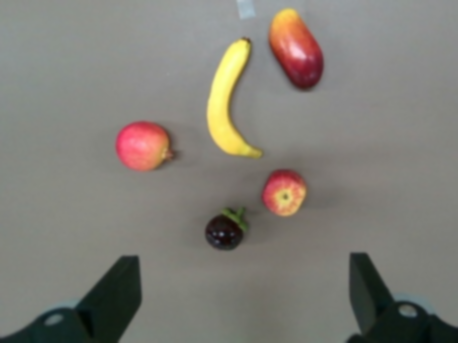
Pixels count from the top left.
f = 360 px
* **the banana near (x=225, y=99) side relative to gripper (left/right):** Left.
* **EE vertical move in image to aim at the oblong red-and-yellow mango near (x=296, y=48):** Up.
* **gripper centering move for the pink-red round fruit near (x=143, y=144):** 18 centimeters left, then 1 centimeter up.
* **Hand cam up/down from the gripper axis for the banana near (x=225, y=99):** Up.
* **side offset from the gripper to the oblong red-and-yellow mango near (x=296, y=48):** 5 centimeters right.
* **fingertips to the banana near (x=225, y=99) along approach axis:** 39 centimeters.
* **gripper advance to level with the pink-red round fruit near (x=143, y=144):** 36 centimeters.
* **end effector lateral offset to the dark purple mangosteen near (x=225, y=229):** 6 centimeters left.
